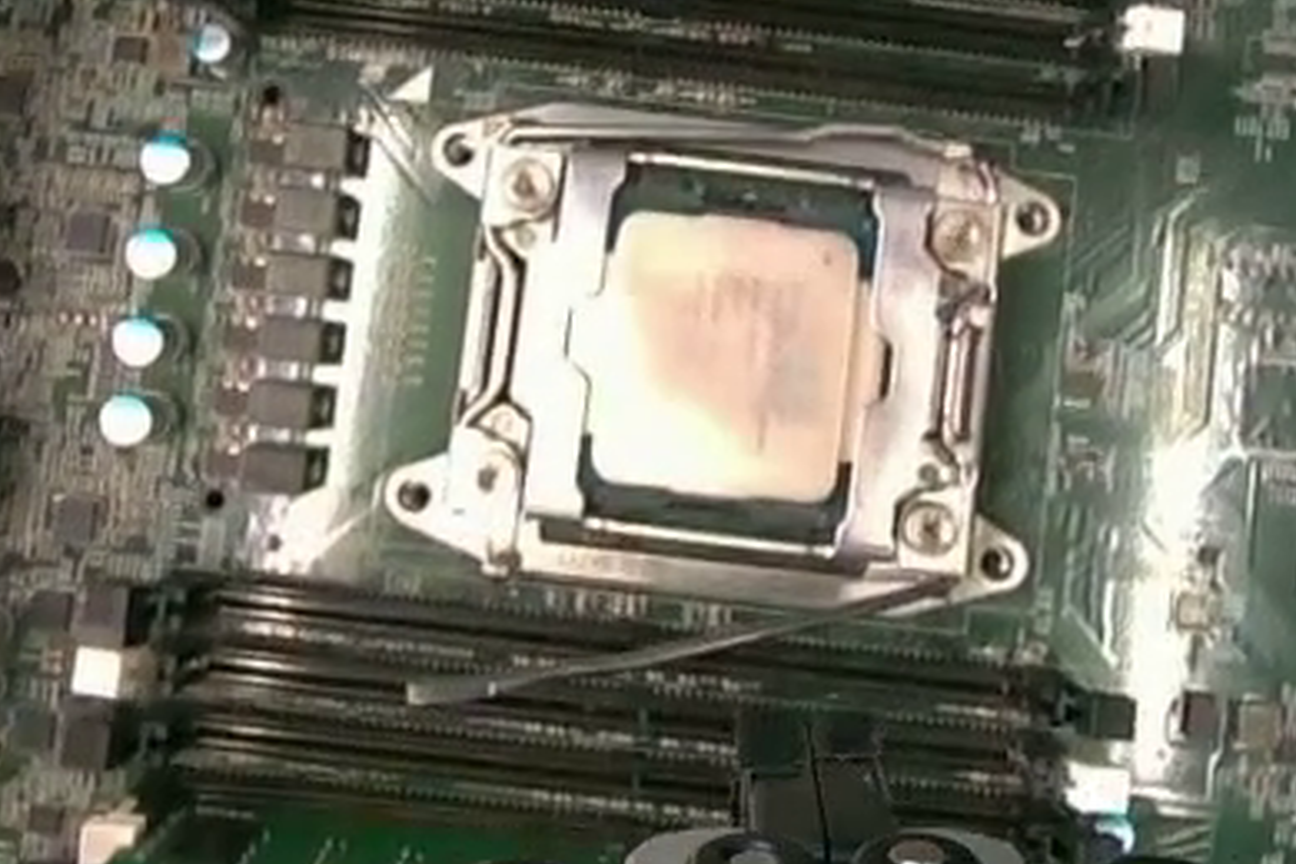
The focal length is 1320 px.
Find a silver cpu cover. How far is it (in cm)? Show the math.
Position in the image: (726, 397)
Endpoints: (466, 334), (986, 380)
Size in pixels = √((986 − 466)² + (380 − 334)²) = 522 px
True size ≈ 8.3 cm
Depth = focal length × true size ÷ size in pixels = 1320 × 8.3 ÷ 522 = 21.0 cm
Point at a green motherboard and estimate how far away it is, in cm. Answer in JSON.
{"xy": [1281, 450], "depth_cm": 21.4}
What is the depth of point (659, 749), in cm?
20.6
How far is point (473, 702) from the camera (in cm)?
20.7
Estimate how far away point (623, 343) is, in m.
0.206
